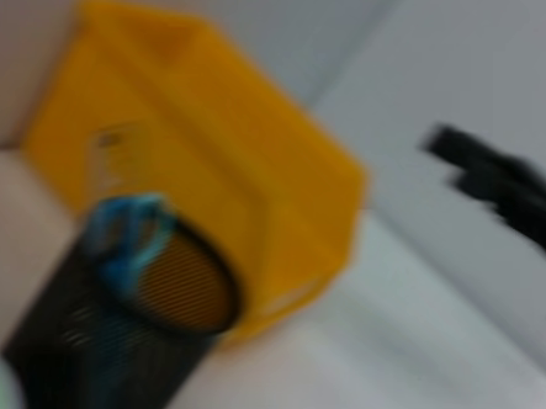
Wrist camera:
Operator: distance from the yellow bin at (206, 164) to the spot at pixel (242, 234)?
a: 0.078 meters
b: 0.046 meters
Robot: b: 0.046 meters
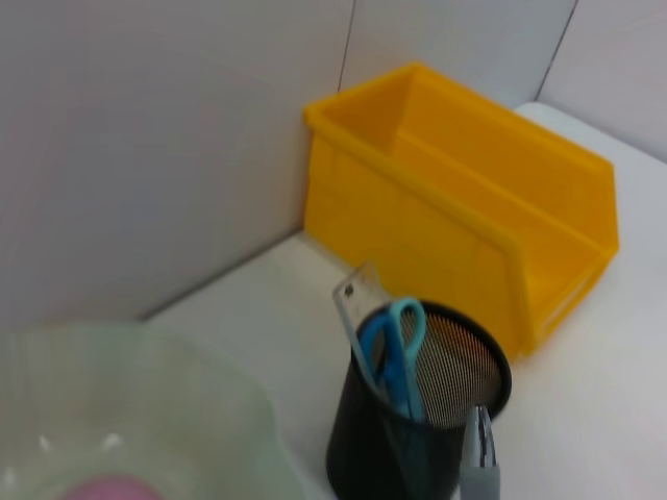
Operator: distance from the spot at pixel (550, 397) to the spot at pixel (369, 161)?
a: 0.209 meters
b: 0.345 meters
Robot: a: 0.209 meters
